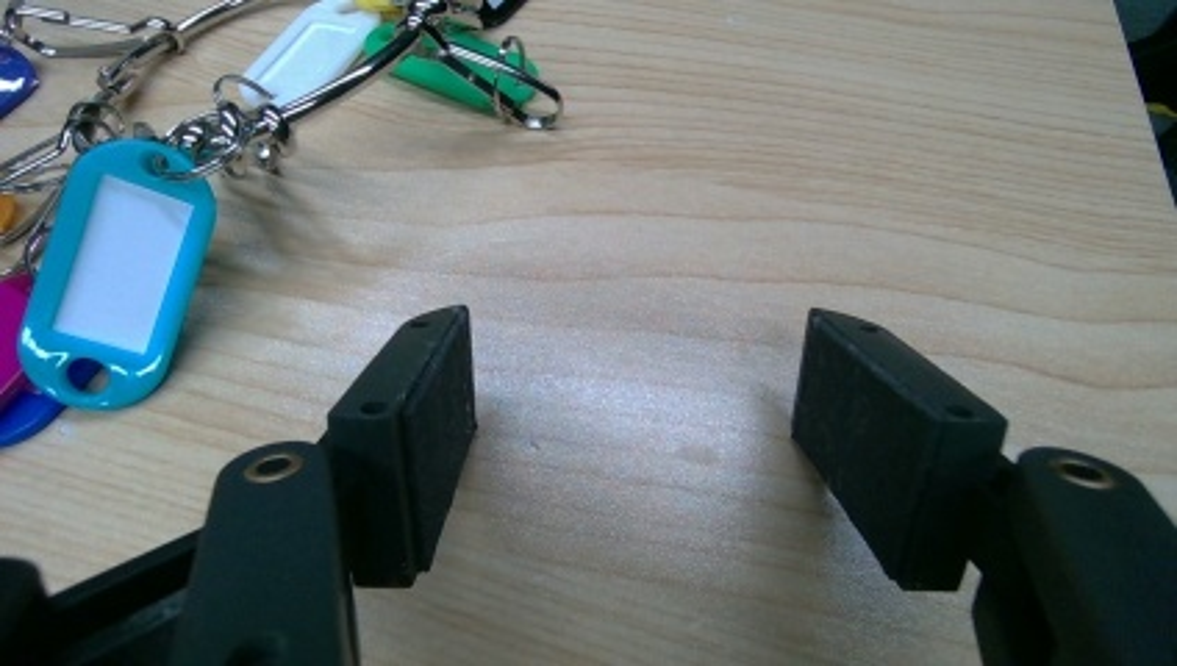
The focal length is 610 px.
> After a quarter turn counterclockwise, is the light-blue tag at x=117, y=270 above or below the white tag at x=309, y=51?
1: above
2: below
2
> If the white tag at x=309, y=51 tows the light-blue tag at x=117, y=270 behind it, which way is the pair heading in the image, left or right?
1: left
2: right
2
